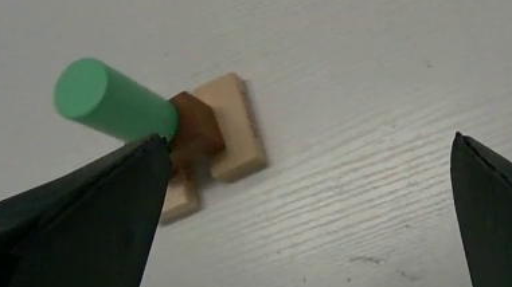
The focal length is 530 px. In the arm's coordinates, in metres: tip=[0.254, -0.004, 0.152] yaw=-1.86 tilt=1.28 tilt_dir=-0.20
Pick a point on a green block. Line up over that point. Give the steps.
Green block: pixel (93, 95)
Going straight down, the gripper lands at: (397, 218)
Gap right in the picture: about -0.114 m
Gap up in the picture: about 0.042 m
Picture right, in the arm's axes = (cos(yaw), sin(yaw)) = (cos(-1.86), sin(-1.86)) = (-0.285, -0.958)
Picture up, in the arm's axes = (-sin(yaw), cos(yaw)) = (0.958, -0.285)
Move = gap right * picture right + gap up * picture up = -0.114 * (-0.285, -0.958) + 0.042 * (0.958, -0.285) = (0.073, 0.097) m
Goal = tip + move = (0.254, -0.004) + (0.073, 0.097) = (0.327, 0.093) m
Distance to move = sqrt(0.073^2 + 0.097^2) = 0.121 m
Lined up before moving (within 0.02 m)? 0.121 >= 0.02, so no
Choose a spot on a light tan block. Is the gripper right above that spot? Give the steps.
Light tan block: pixel (225, 94)
Going straight down, the gripper lands at: (397, 218)
Gap right in the picture: about -0.098 m
Gap up in the picture: about 0.074 m
Picture right, in the arm's axes = (cos(yaw), sin(yaw)) = (cos(-1.86), sin(-1.86)) = (-0.285, -0.958)
Picture up, in the arm's axes = (-sin(yaw), cos(yaw)) = (0.958, -0.285)
Move = gap right * picture right + gap up * picture up = -0.098 * (-0.285, -0.958) + 0.074 * (0.958, -0.285) = (0.099, 0.073) m
Goal = tip + move = (0.254, -0.004) + (0.099, 0.073) = (0.353, 0.069) m
Distance to move = sqrt(0.099^2 + 0.073^2) = 0.123 m
Lined up (within 0.02 m)? 0.123 >= 0.02, so no
